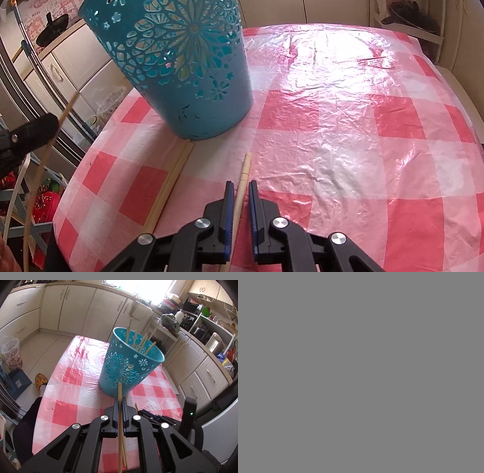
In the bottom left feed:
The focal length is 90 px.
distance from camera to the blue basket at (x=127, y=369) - 6.8 inches
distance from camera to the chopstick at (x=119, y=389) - 5.6 inches
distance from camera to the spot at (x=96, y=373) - 11.3 inches
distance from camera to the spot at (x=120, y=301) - 30.8 inches
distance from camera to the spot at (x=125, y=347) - 5.8 inches
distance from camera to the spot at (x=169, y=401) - 13.6 inches
